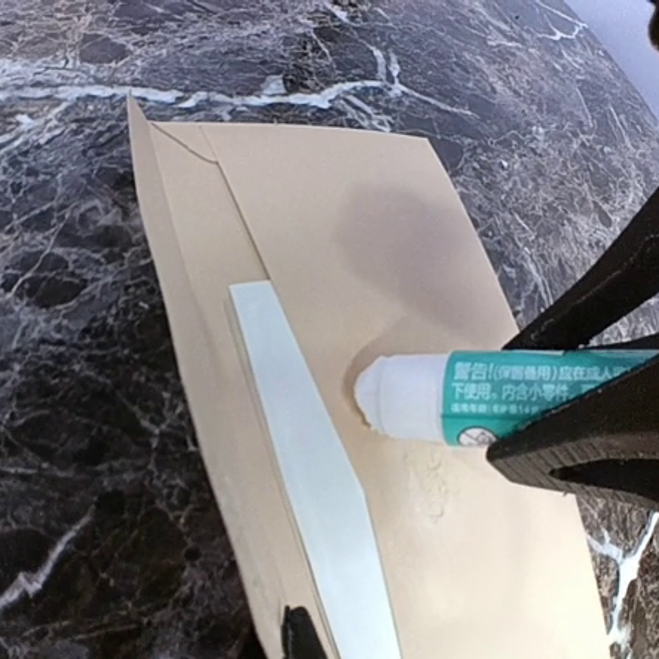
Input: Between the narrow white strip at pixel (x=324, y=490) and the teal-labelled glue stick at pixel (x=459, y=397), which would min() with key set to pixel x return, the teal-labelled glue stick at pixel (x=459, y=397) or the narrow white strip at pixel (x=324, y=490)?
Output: the narrow white strip
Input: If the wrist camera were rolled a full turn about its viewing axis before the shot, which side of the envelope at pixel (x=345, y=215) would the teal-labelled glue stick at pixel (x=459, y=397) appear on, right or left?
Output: right
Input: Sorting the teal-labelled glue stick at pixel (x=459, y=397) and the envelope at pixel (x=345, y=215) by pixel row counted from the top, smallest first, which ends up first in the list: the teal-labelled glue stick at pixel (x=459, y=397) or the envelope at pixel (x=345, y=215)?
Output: the envelope
